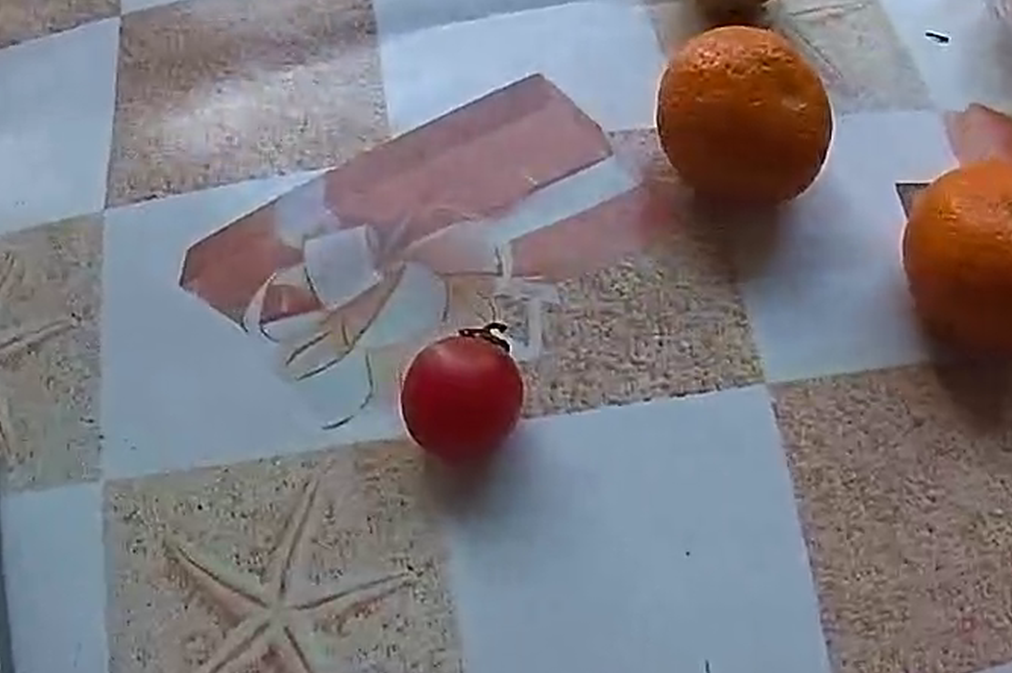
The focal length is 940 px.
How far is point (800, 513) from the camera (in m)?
0.167
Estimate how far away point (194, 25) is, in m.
0.212
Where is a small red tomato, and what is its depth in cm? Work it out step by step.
Location: (465, 393)
Endpoints: (442, 338), (481, 455)
Apparent span = √((481 - 442)² + (455 - 338)²) = 123 px
Physical span ≈ 2.1 cm
Depth = focal length · physical span / apparent span = 940 · 2.1 / 123 = 16.0 cm
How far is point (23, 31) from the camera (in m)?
0.216
